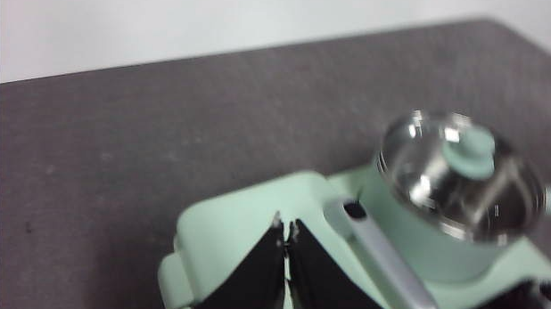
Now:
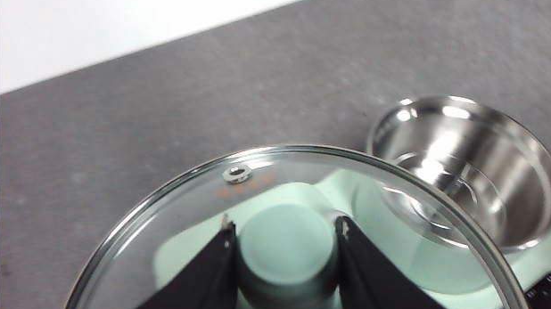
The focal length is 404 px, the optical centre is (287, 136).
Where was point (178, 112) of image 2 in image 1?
[202, 115]
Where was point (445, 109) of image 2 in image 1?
[447, 131]
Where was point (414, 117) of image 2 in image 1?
[419, 134]
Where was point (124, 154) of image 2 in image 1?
[150, 143]
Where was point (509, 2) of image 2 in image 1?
[506, 67]
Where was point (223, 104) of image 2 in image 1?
[243, 114]
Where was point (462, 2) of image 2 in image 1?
[464, 61]
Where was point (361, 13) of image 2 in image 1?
[374, 57]
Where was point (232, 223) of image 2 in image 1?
moved
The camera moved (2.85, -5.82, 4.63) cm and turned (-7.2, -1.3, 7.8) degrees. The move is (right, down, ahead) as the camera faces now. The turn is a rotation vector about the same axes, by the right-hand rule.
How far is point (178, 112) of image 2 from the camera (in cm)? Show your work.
Match in image 1: (202, 115)
Lens distortion: small
With the camera's turn undone = (202, 115) rotated by (7.2, 1.3, -7.8) degrees = (205, 75)
Shift in y = 75 - 112 = -37 px
Pixels from centre = 75 - 136 = -61 px
Depth = (focal length * move down - pixels from centre * move ahead) / shift = (404 * (-5.82) - (-61) * 4.63) / (-37) = (-2351.28 - (-282.43)) / (-37) = -2068.85 / (-37) = 55.9 cm
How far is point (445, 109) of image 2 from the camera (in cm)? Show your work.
Match in image 1: (447, 131)
Lens distortion: small
With the camera's turn undone = (447, 131) rotated by (7.2, 1.3, -7.8) degrees = (454, 57)
Shift in y = 57 - 109 = -52 px
Pixels from centre = 57 - 136 = -79 px
Depth = (focal length * move down - pixels from centre * move ahead) / shift = (404 * (-5.82) - (-79) * 4.63) / (-52) = (-2351.28 - (-365.77)) / (-52) = -1985.51 / (-52) = 38.2 cm
